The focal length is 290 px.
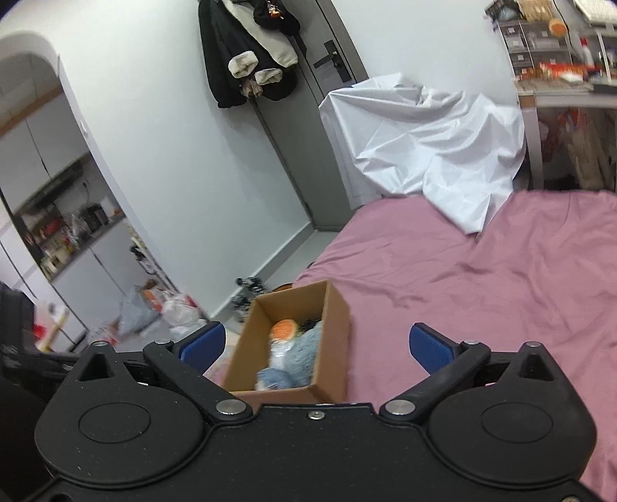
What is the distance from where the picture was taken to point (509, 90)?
72.6 cm

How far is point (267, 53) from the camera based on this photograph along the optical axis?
105.9cm

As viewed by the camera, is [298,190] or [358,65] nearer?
[358,65]

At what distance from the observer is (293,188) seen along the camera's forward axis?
1826mm

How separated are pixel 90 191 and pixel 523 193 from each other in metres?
3.103

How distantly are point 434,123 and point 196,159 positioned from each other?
1155 mm

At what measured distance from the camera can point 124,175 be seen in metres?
1.102

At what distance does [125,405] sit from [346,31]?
1345 millimetres

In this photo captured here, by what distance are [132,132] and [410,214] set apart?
1283mm

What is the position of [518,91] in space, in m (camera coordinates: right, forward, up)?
(0.449, 0.441, 0.362)

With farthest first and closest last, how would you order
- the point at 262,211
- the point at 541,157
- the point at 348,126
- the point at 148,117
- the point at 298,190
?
the point at 298,190
the point at 262,211
the point at 148,117
the point at 348,126
the point at 541,157

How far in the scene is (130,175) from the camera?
112.3 centimetres

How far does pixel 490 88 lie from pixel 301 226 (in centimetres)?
141.1

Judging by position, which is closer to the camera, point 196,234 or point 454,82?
point 454,82

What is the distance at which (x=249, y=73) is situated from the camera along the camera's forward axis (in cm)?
109.3

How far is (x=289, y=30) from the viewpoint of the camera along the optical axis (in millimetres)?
1038

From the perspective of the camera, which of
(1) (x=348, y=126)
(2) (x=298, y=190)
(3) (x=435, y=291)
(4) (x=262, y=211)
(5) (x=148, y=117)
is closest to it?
(3) (x=435, y=291)

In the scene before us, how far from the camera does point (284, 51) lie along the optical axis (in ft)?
3.549

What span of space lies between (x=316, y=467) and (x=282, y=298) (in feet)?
1.533

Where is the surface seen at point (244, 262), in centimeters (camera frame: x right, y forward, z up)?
(-41.1, 162.4, -4.1)

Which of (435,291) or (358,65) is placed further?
(358,65)

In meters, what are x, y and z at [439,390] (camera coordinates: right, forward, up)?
(0.031, 0.062, -0.034)

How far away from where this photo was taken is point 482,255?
1.491ft
